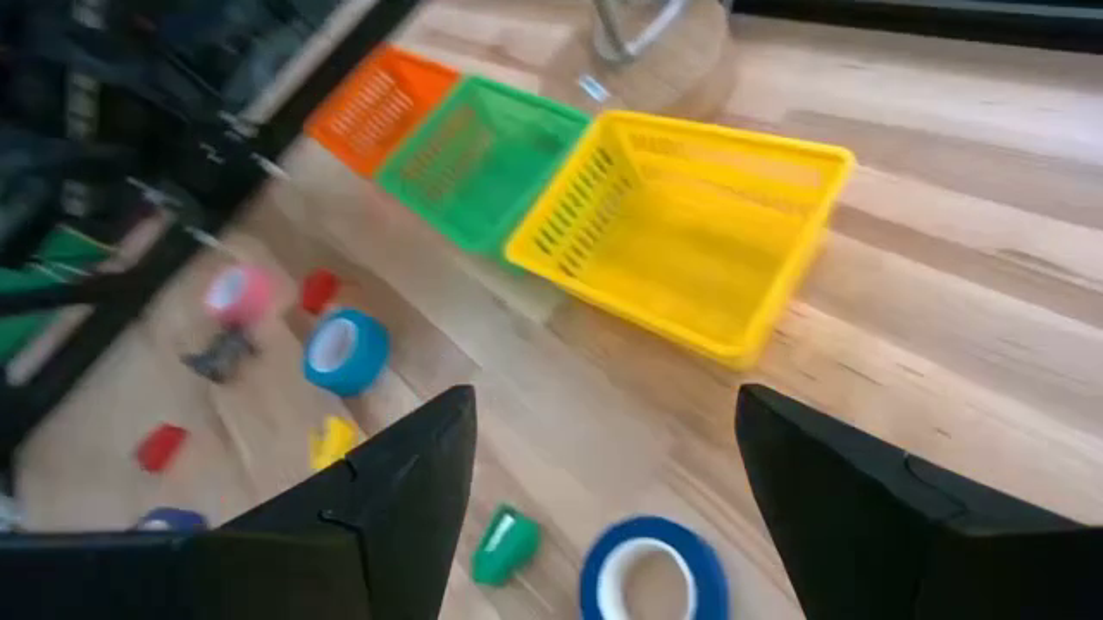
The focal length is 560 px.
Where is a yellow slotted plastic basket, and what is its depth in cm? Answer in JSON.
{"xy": [673, 226], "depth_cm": 34.4}
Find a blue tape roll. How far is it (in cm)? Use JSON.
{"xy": [350, 341], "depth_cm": 40.6}
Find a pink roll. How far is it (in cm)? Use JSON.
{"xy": [238, 291], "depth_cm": 50.9}
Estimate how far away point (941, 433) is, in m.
0.237
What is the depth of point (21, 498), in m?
0.552
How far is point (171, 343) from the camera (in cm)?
56.0
